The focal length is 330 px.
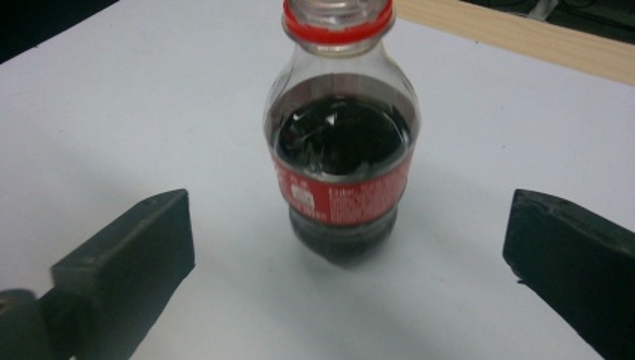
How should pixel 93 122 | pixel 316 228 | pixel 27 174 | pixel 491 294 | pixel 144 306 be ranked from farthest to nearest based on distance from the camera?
pixel 93 122 > pixel 27 174 > pixel 491 294 > pixel 316 228 > pixel 144 306

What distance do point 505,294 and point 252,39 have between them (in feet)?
1.05

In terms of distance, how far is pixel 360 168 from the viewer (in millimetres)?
130

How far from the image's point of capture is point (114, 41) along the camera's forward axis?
368 mm

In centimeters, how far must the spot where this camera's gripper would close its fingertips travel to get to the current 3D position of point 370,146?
2.9

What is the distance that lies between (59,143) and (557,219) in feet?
1.15

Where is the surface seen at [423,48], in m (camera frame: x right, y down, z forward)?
(0.103, -0.126, 0.314)

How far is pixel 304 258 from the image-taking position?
0.20 m

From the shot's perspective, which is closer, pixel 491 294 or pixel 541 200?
pixel 541 200

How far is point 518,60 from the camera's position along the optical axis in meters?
0.29

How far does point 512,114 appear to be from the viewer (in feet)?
0.84

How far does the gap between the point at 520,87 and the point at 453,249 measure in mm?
167

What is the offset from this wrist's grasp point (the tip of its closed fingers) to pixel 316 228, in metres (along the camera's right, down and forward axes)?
(-0.009, 0.018, 0.050)

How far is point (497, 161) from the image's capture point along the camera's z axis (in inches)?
9.19

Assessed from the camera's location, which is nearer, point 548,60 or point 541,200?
point 541,200

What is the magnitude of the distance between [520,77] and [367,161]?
0.23 meters

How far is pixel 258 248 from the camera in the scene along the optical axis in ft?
0.69

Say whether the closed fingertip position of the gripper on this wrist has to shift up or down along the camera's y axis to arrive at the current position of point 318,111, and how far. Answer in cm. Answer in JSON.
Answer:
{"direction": "up", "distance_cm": 3.4}

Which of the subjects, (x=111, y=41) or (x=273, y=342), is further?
(x=111, y=41)

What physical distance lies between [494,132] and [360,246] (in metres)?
0.15

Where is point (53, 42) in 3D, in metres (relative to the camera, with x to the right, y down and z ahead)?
(-0.306, -0.159, 0.375)

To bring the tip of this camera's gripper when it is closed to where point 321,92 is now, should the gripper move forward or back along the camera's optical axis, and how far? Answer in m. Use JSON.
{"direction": "forward", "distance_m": 0.020}

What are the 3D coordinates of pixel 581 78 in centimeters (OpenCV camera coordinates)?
(22.4, -8.5, 27.3)

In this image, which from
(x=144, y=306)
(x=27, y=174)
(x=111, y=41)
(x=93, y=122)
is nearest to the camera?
(x=144, y=306)

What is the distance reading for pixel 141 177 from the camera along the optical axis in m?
0.25

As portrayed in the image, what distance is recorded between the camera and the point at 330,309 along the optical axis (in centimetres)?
18.6
